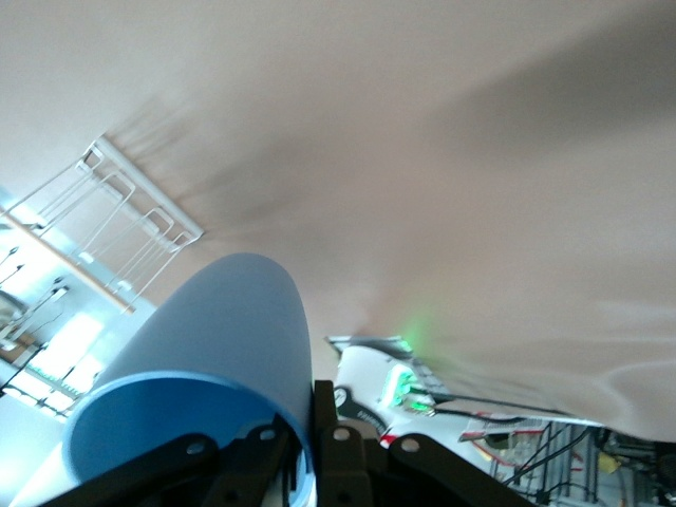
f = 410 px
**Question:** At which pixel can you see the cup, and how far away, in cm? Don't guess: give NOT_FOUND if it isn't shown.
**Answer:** (228, 349), 12.6 cm

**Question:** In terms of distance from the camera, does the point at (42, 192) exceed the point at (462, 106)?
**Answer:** yes

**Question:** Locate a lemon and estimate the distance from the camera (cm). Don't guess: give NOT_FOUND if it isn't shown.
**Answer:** NOT_FOUND

